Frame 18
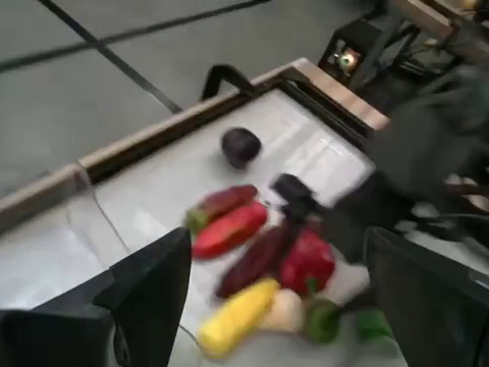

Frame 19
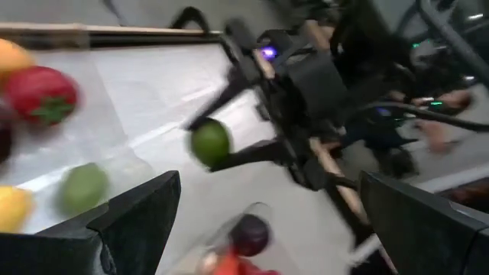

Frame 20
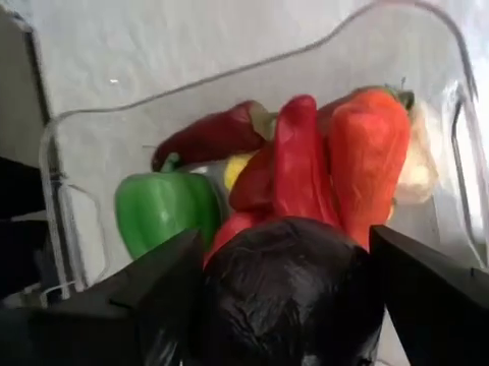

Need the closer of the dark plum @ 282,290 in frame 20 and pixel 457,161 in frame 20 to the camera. dark plum @ 282,290 in frame 20
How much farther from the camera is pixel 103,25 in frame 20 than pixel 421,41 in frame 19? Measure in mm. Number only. 163
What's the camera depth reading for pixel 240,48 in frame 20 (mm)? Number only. 278
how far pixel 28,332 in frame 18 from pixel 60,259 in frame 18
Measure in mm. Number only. 390
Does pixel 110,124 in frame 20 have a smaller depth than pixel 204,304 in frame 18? yes
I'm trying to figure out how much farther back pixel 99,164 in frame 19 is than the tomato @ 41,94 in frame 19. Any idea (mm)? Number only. 83
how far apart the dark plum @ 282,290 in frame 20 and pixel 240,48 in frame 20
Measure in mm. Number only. 240
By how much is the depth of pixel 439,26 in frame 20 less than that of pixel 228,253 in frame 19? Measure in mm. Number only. 148
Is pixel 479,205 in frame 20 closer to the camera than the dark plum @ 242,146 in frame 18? yes
